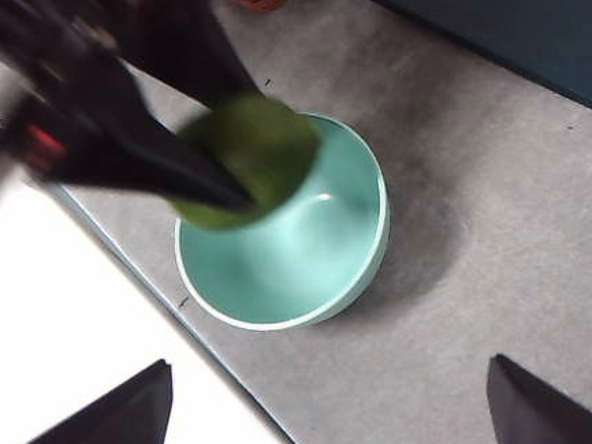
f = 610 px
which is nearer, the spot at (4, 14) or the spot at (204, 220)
Going with the spot at (4, 14).
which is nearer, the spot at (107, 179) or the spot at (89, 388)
Going with the spot at (107, 179).
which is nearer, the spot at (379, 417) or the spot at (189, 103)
Going with the spot at (379, 417).
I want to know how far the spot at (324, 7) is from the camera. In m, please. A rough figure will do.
Depth: 0.43 meters.
